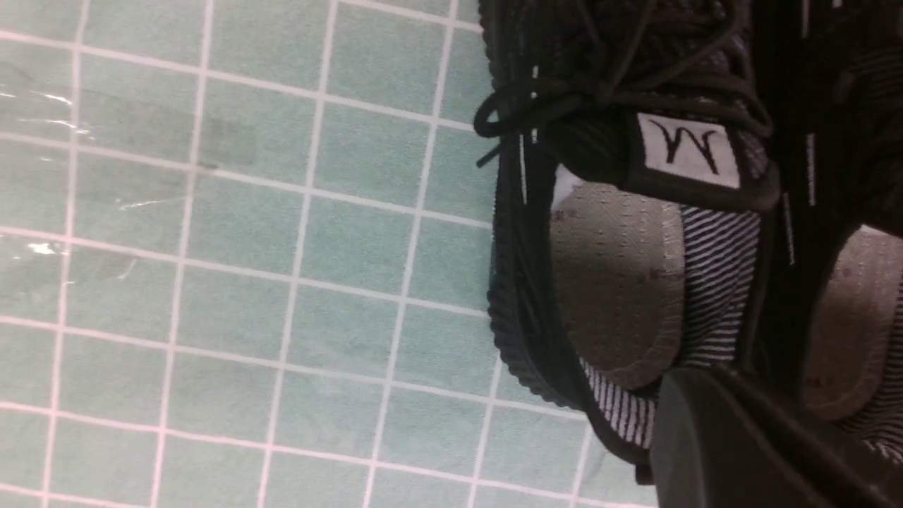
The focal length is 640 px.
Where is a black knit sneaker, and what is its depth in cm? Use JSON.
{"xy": [638, 191], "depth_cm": 15.5}
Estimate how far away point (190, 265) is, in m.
0.281
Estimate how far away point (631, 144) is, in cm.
16.0
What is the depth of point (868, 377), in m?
0.270
